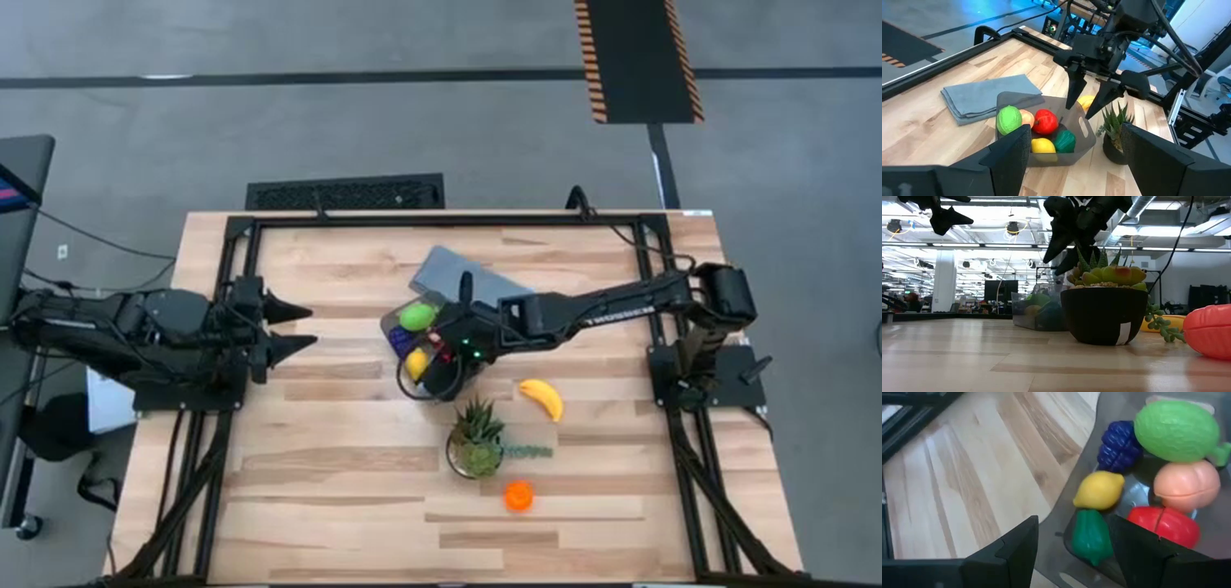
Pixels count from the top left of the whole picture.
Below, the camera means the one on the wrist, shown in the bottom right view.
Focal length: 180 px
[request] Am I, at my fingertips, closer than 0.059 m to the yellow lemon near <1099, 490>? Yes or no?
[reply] no
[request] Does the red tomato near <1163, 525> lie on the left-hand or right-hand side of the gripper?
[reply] I'd say right.
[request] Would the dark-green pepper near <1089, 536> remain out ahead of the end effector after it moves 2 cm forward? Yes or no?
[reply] yes
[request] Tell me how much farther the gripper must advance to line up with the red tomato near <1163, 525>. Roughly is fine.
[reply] About 4 cm, forward only.
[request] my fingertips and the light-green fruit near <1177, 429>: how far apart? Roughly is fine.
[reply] Around 12 cm to the light-green fruit near <1177, 429>.
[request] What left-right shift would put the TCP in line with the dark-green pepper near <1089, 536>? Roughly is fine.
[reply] It comes to 2 cm right.
